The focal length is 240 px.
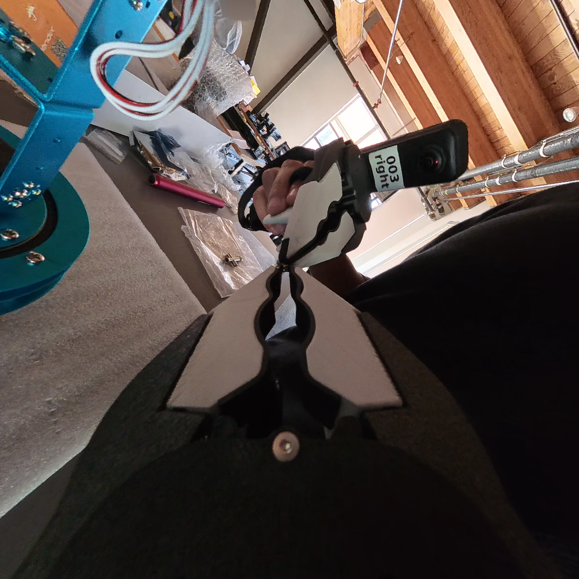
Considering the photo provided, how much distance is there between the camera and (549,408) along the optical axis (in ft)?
0.509

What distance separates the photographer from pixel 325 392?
6.8 centimetres

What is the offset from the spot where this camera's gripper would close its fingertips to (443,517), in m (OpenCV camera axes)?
(0.027, 0.054, -0.110)

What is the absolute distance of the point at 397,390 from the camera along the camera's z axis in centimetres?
6.7

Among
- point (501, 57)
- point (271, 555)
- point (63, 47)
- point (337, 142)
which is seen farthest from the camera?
point (501, 57)

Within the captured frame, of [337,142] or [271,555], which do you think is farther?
[337,142]

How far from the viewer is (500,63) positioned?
2.507 metres

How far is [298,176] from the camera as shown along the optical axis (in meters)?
0.202

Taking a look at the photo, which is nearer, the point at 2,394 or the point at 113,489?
the point at 113,489

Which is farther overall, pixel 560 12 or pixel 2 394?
pixel 560 12

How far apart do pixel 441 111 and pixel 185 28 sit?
16.608 ft

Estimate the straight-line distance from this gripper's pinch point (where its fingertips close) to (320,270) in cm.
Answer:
26.7

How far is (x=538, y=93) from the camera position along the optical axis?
2.507 m

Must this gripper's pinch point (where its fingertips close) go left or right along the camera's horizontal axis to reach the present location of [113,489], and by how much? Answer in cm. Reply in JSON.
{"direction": "left", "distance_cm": 3.5}

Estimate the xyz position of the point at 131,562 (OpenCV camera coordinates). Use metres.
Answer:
(-0.024, 0.042, 0.038)

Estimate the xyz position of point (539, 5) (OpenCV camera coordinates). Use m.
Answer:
(2.156, -2.456, 2.099)

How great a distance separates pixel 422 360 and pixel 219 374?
193mm

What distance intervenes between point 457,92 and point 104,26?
5.075 meters

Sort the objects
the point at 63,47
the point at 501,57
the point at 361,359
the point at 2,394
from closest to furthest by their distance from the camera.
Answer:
the point at 361,359, the point at 2,394, the point at 63,47, the point at 501,57

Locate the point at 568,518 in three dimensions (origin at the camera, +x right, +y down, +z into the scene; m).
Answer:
(0.146, 0.120, 0.127)

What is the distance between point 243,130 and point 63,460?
123.26 inches

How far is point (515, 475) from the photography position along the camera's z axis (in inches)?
5.81

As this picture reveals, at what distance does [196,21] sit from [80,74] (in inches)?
1.96

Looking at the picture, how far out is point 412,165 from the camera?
21.1cm

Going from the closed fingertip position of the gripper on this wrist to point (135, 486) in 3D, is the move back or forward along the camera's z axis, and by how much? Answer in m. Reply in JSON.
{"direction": "back", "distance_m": 0.107}

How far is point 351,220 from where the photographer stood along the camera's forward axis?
218 mm

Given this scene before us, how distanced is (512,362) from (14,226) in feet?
1.048
